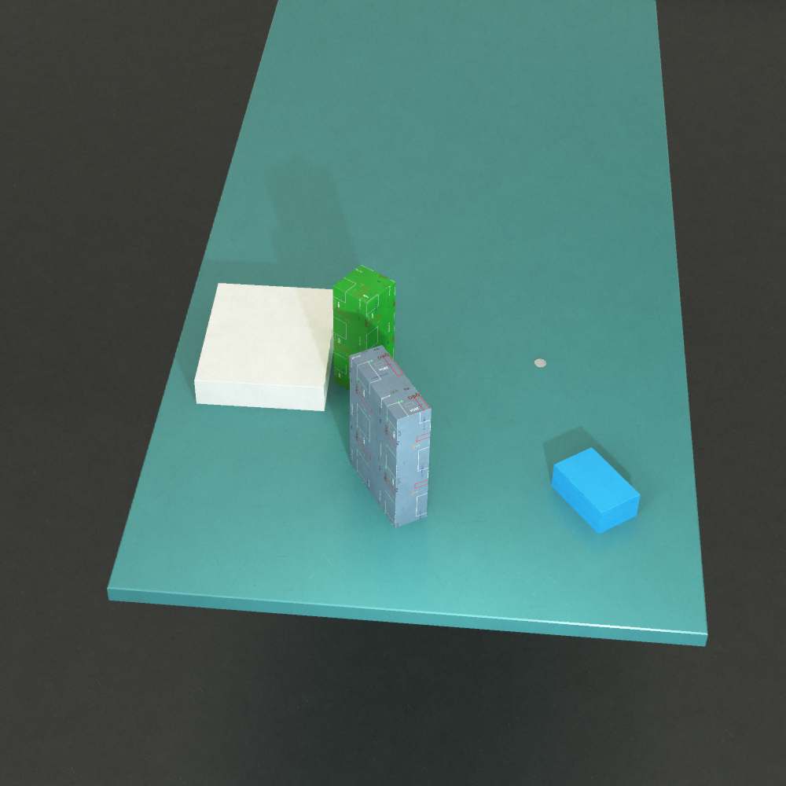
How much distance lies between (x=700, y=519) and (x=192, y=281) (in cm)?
153.9

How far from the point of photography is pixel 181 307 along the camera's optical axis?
162.73 inches

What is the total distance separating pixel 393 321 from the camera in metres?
2.473

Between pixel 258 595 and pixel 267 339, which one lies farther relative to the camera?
pixel 267 339

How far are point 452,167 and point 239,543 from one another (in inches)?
41.54

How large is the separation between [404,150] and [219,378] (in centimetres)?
80.5

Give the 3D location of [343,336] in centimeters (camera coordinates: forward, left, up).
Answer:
(246.6, 7.9, 9.0)

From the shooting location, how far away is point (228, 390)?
2482mm

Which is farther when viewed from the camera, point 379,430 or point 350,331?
point 350,331

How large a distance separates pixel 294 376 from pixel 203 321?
0.265m

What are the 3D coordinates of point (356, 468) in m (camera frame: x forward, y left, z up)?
(2.391, 0.057, -0.118)

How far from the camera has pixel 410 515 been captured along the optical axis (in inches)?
90.89

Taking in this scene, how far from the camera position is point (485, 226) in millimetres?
2878

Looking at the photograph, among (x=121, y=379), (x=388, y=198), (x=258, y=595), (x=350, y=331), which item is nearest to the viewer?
(x=258, y=595)

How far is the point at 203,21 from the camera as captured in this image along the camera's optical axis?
527.4 cm

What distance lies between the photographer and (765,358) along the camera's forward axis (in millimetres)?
4017

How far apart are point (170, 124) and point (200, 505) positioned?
8.814ft

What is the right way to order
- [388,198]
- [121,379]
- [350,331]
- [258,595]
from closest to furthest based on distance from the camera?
[258,595] → [350,331] → [388,198] → [121,379]

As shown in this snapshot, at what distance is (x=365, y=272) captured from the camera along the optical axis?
2.439m

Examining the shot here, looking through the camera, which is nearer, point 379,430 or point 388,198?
point 379,430

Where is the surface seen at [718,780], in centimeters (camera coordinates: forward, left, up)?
(306.4, -65.0, -77.5)

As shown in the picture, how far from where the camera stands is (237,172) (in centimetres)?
299.7

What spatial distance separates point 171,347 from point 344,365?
1586 mm
